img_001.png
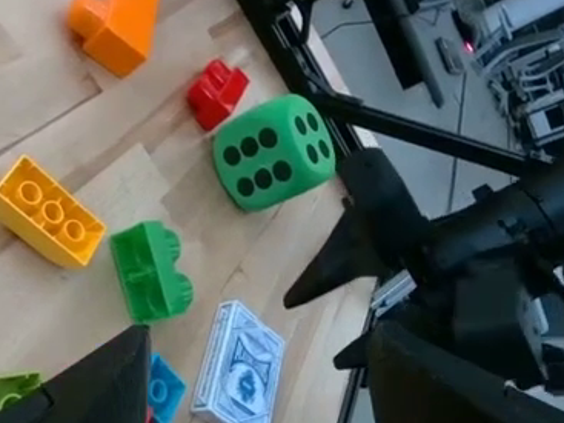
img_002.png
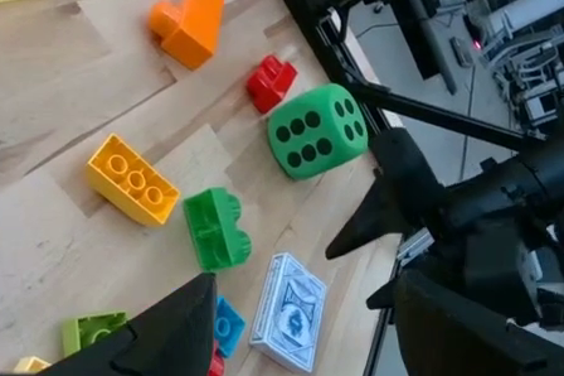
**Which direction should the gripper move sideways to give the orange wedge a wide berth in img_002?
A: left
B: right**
B

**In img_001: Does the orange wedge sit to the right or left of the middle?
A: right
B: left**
B

